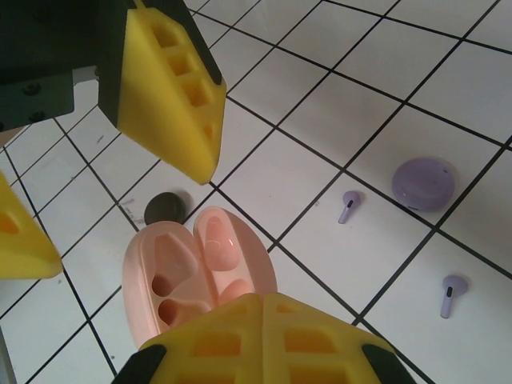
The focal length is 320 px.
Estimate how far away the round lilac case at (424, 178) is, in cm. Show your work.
Physical size ≈ 4.9 cm
Edges: (424, 157), (424, 211)
Apparent size = 211 - 157 = 54 px
Depth = focal length · physical size / apparent size = 320 · 4.9 / 54 = 29.0 cm
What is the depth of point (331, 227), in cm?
29.9
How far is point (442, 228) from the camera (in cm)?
26.6
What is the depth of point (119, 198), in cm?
40.6
